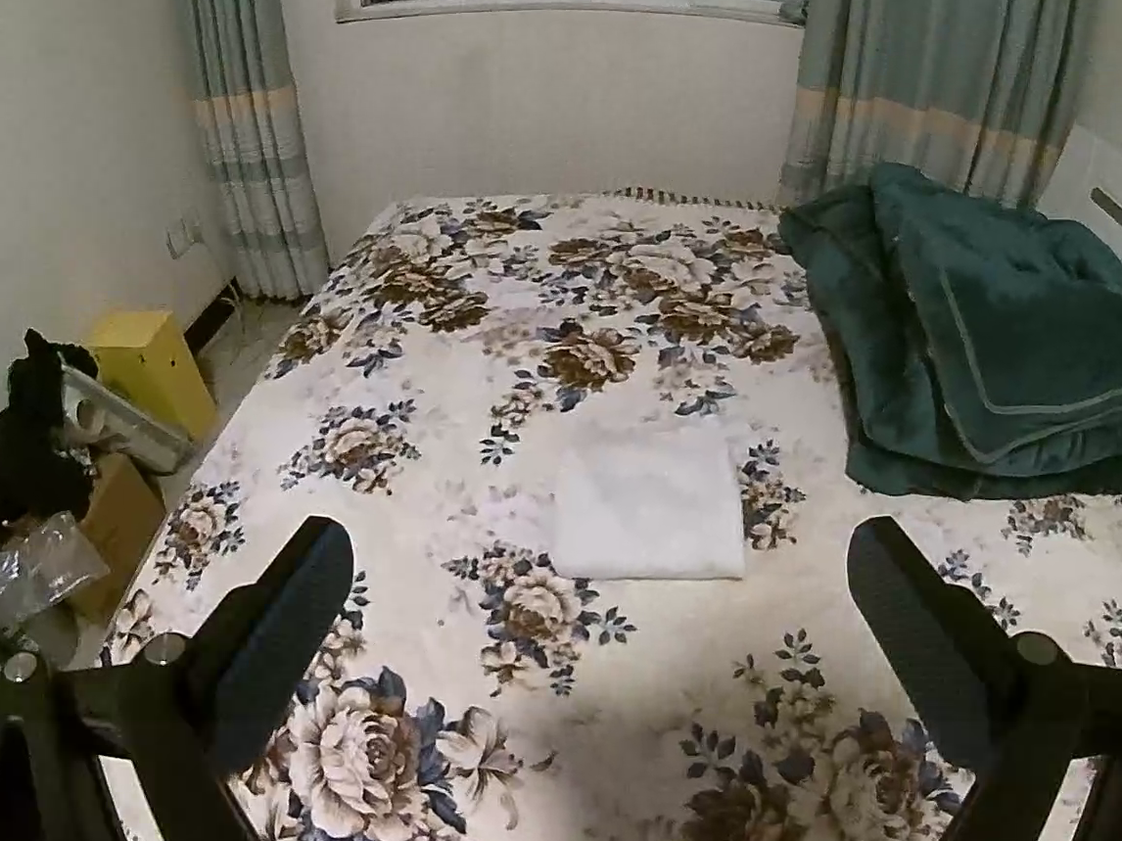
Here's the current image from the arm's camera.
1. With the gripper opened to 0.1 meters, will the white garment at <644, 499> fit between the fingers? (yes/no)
No
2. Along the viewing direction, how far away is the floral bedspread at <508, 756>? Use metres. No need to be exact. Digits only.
0.51
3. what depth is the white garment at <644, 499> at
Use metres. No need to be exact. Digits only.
0.80
